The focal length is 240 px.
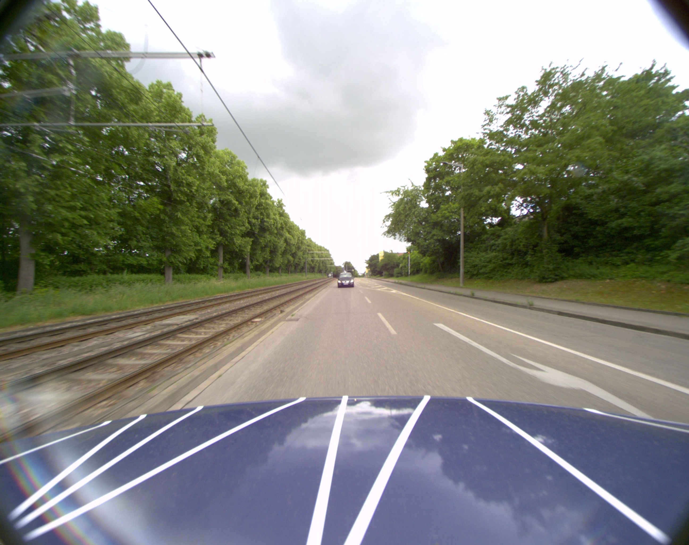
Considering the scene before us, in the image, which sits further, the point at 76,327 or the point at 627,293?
the point at 627,293

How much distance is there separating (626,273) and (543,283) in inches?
147

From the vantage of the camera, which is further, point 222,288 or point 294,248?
point 294,248

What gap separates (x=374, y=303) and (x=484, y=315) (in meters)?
5.06

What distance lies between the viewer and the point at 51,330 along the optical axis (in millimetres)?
7574

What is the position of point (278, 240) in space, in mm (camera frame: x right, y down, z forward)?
(-10867, -5531, 39105)

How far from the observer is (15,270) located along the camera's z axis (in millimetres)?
11896

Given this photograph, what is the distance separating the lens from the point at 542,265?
14982 mm

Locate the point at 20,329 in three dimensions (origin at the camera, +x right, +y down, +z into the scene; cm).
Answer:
(-980, 163, 730)

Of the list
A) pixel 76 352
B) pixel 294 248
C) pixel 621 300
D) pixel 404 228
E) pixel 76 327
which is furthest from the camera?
pixel 294 248

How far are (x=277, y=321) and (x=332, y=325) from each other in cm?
190

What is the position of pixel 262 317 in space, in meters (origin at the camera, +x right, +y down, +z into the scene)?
(-3.35, 1.69, 9.73)

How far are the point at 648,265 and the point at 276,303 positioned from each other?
725 inches

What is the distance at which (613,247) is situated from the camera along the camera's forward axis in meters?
12.5

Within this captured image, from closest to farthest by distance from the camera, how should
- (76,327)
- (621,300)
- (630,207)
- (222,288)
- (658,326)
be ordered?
1. (658,326)
2. (76,327)
3. (621,300)
4. (630,207)
5. (222,288)

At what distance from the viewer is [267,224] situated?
32.3m

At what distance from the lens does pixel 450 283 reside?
80.0ft

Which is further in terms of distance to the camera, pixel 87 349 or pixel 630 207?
pixel 630 207

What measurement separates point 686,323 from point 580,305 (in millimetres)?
3461

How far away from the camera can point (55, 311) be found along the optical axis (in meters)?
9.50

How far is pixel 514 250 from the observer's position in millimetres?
18436

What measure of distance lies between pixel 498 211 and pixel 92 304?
1116 inches

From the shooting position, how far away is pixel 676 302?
8.45 metres
